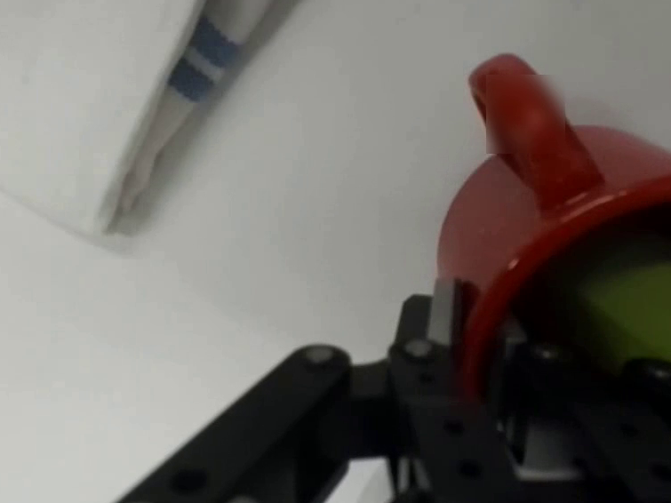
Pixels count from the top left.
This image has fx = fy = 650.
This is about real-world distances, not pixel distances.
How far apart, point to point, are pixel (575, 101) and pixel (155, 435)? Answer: 0.201 metres
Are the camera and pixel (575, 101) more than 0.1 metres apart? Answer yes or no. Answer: Yes
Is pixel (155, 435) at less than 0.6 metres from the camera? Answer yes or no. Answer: Yes
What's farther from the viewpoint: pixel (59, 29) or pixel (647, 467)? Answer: Pixel (59, 29)
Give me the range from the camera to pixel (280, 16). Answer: 0.205 metres
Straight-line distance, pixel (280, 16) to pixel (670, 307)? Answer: 0.141 metres
